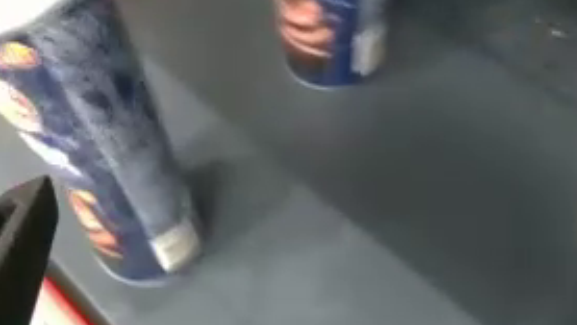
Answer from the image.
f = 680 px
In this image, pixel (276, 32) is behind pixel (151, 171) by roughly 18cm.
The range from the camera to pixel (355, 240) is 40cm.
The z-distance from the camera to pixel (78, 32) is 23cm.
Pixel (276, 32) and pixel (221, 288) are 19cm apart.
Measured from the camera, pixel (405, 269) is 38cm away.
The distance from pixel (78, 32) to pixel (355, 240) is 22cm.
